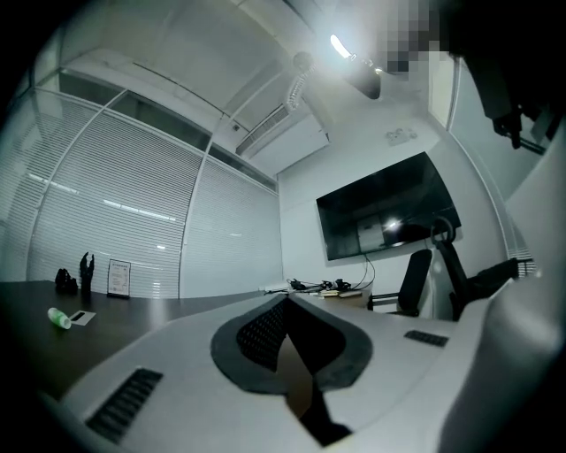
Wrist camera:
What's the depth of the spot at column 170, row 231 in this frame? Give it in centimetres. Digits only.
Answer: 89.8
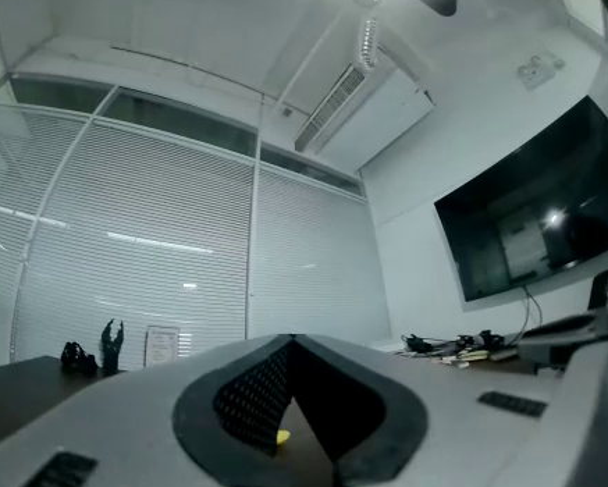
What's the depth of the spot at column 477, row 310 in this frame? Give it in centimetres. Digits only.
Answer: 119.5
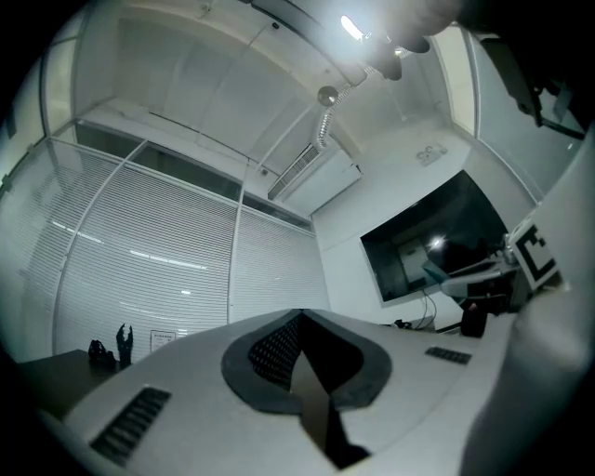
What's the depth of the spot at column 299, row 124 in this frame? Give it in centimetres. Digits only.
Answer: 161.8
